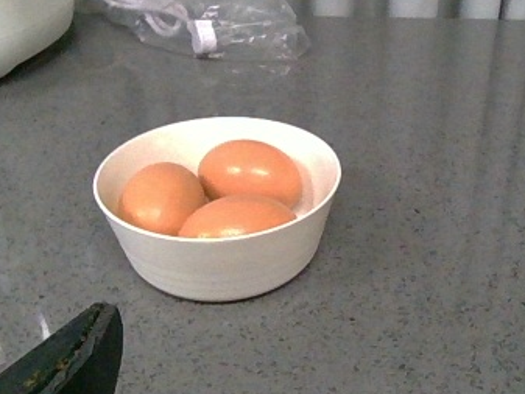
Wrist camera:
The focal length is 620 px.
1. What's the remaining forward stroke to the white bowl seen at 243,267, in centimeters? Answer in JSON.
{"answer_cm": 14.1}
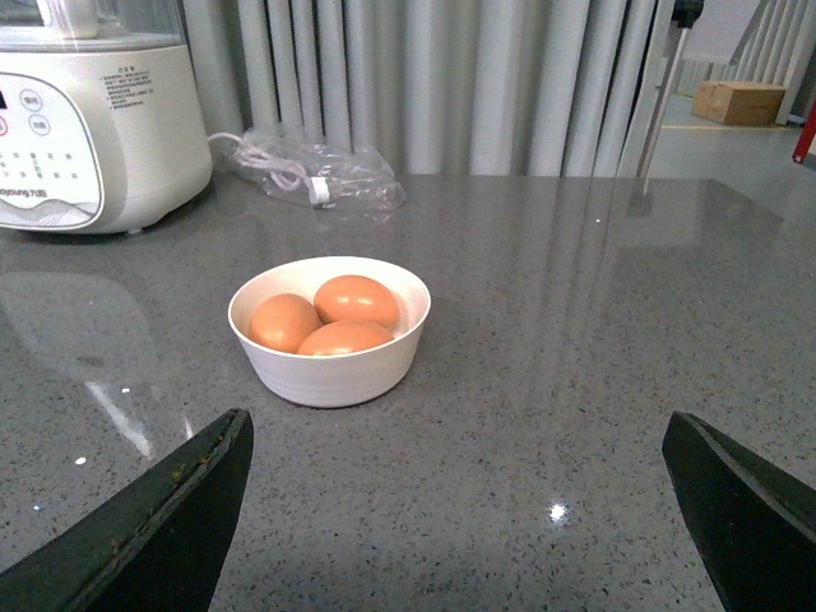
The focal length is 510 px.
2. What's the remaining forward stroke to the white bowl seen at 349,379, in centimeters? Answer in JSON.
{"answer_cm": 14.0}
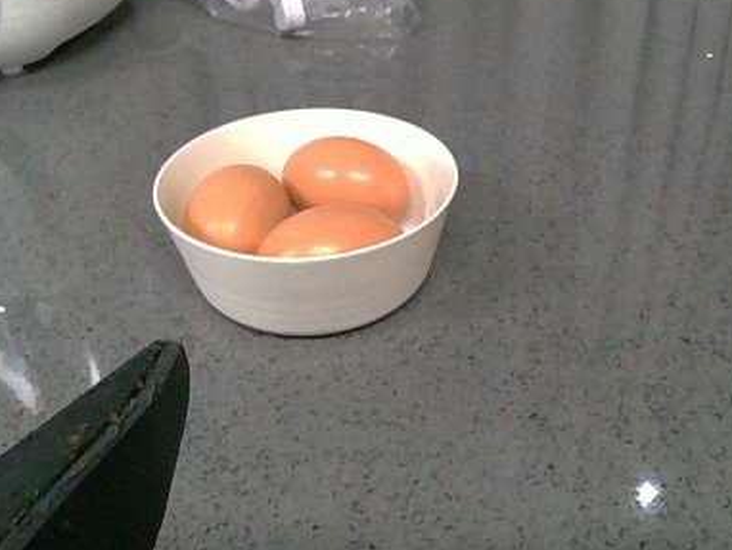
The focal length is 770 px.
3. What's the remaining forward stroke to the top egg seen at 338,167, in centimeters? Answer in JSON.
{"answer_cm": 21.5}
